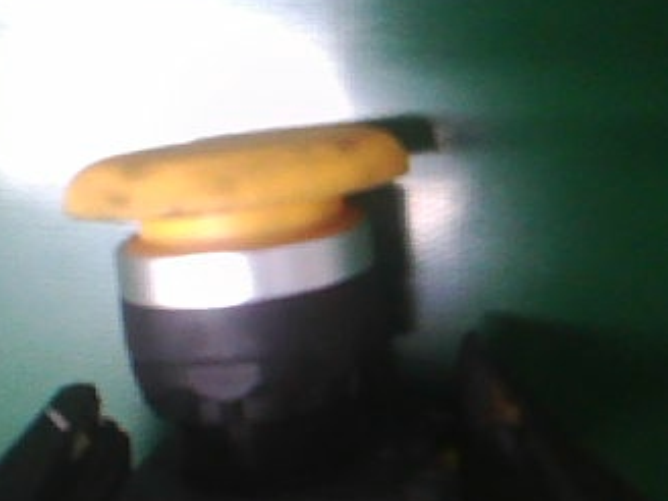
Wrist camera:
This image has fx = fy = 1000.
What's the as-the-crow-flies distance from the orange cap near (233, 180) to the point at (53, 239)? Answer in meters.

0.049

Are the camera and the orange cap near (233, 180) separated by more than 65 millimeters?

yes

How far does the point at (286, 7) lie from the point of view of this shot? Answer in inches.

4.9

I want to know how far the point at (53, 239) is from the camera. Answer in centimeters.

13.4

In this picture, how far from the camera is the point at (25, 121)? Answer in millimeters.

132

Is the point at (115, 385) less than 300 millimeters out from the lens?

yes

